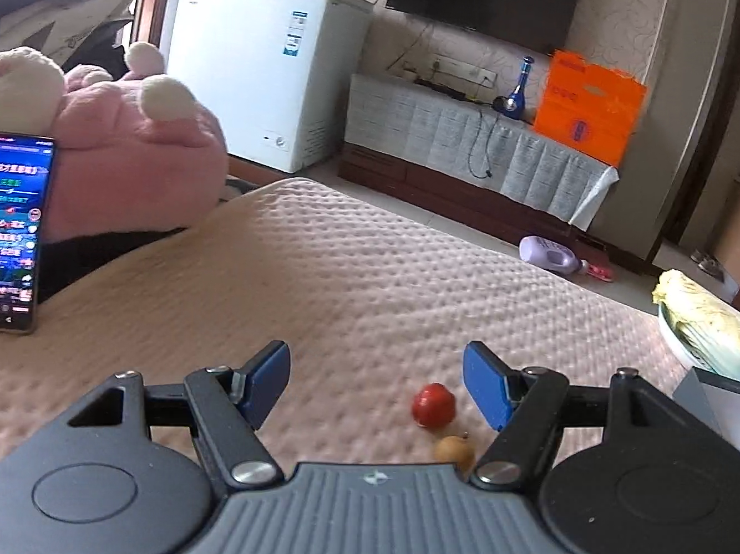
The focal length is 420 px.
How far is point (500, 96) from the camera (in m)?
1.911
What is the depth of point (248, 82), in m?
1.689
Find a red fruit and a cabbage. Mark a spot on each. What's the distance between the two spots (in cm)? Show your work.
Red fruit: at (432, 404), depth ≈ 26.4 cm
Cabbage: at (725, 339), depth ≈ 38.3 cm
Gap in the image plane ≈ 41.2 cm
Depth gap = 38.3 - 26.4 = 11.9 cm
Distance = √(gap in the image plane² + depth gap²) = √(41.2² + 11.9²) = 42.9 cm
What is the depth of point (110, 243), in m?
0.310
